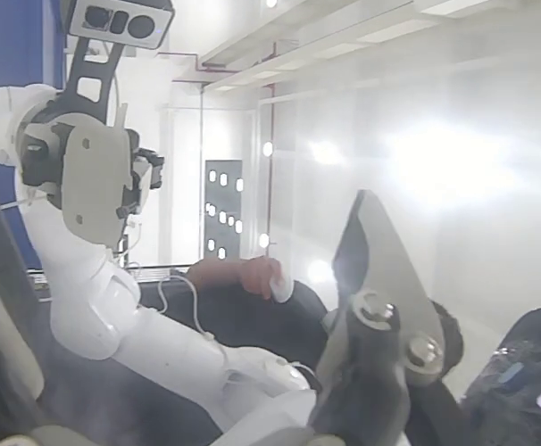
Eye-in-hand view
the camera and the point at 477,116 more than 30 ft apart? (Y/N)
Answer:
N
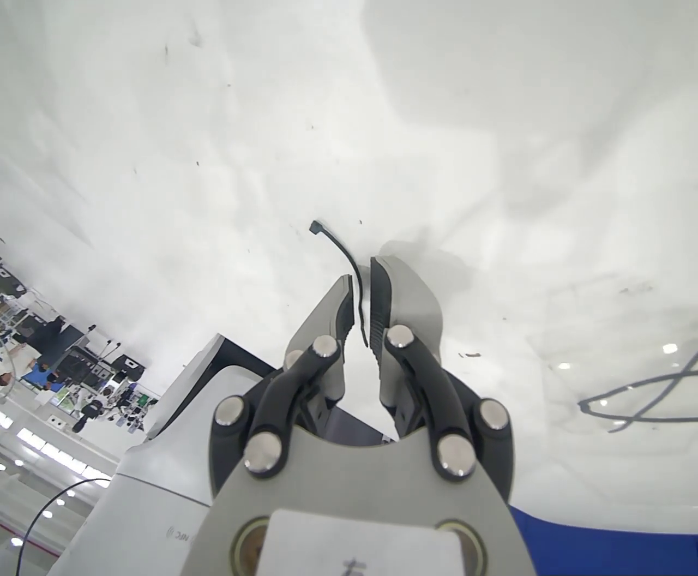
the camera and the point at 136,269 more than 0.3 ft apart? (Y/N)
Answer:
Y
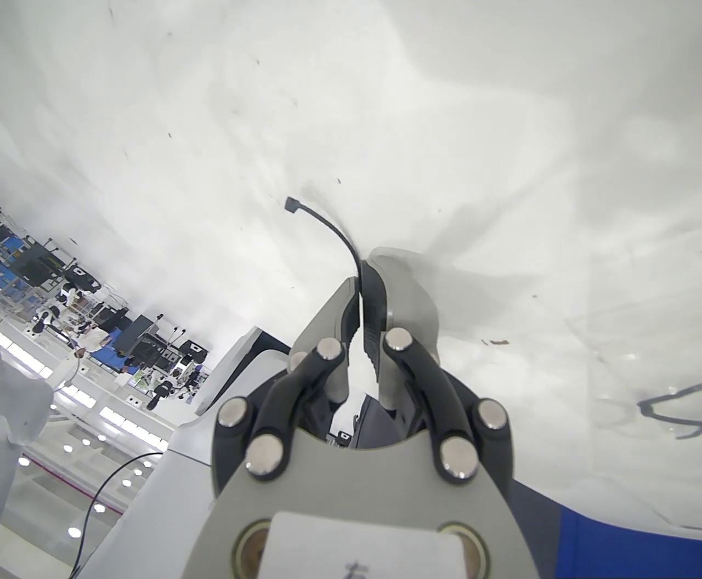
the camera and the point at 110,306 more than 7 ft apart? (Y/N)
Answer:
Y
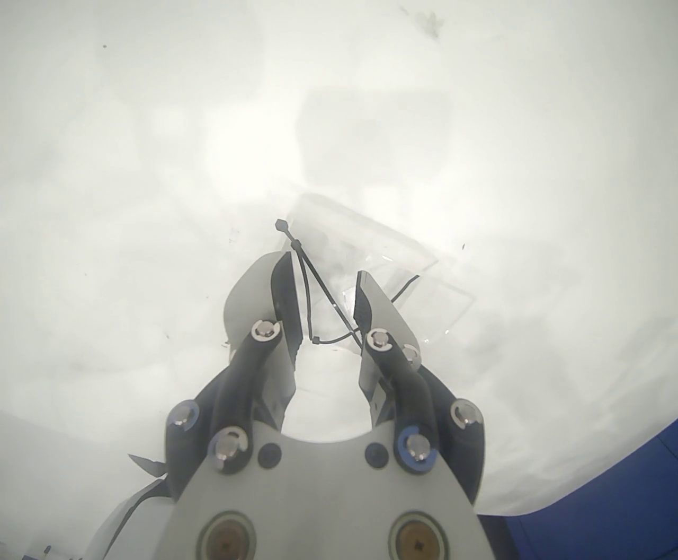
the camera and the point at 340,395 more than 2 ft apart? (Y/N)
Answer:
N
